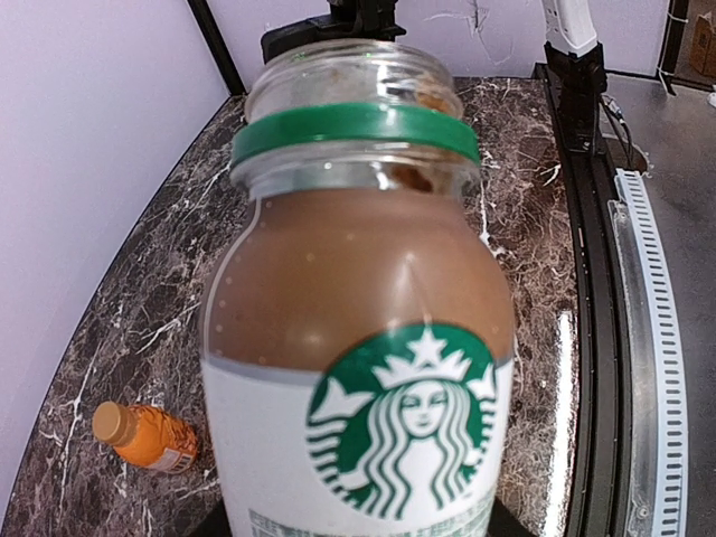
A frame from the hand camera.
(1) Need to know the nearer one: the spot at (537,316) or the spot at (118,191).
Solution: The spot at (537,316) is closer to the camera.
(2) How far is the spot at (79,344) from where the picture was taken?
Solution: 49.8 cm from the camera.
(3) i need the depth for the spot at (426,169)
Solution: I'd estimate 5.9 cm.
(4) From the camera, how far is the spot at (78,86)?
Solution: 49.2 cm.
